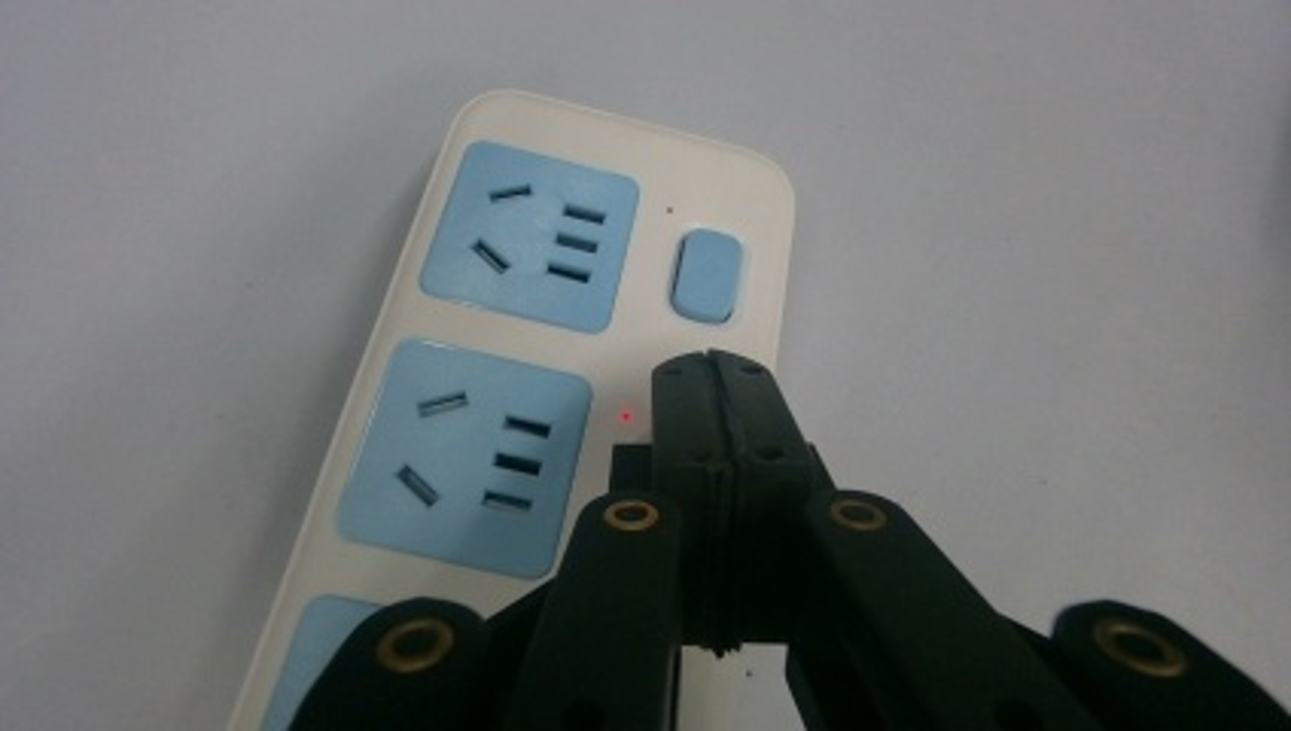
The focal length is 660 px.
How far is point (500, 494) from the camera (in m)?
0.109
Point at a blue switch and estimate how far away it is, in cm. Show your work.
Pixel: (707, 275)
Opposite edges: (678, 271), (738, 282)
Apparent span = sqrt((738 - 678)**2 + (282 - 271)**2) = 61 px
True span ~ 1.2 cm
Depth = focal length * true span / apparent span = 660 * 1.2 / 61 = 13.0 cm
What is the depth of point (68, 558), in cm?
12.2
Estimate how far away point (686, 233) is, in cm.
13.0
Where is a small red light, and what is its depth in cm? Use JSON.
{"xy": [628, 415], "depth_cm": 11.6}
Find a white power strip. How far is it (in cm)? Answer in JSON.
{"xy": [458, 351], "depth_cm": 11.5}
